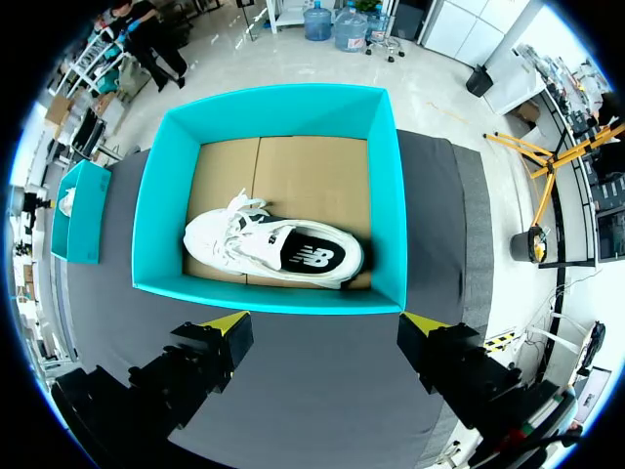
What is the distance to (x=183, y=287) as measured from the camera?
229mm

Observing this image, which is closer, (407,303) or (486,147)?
(407,303)

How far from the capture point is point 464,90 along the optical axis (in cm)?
130.2

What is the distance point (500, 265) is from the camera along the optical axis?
1106 millimetres

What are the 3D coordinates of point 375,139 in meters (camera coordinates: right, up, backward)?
(0.081, 0.167, -0.303)

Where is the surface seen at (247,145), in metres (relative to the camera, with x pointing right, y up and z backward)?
(-0.156, 0.189, -0.354)

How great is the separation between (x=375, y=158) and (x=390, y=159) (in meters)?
0.080

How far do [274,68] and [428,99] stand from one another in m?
1.325

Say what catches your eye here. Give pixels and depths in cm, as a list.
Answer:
- white sneaker [278, 249]: 22.3 cm

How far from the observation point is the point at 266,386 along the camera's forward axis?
0.315 metres

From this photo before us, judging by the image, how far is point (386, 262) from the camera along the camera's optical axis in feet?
0.867

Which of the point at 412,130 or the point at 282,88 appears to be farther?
the point at 412,130

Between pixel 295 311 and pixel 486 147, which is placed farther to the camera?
pixel 486 147

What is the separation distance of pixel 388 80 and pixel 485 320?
1787 mm

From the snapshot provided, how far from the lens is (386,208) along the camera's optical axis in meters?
0.265

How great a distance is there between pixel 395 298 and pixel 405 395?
11.40 inches

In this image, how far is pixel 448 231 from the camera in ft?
1.159

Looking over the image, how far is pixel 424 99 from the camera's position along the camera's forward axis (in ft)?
4.111
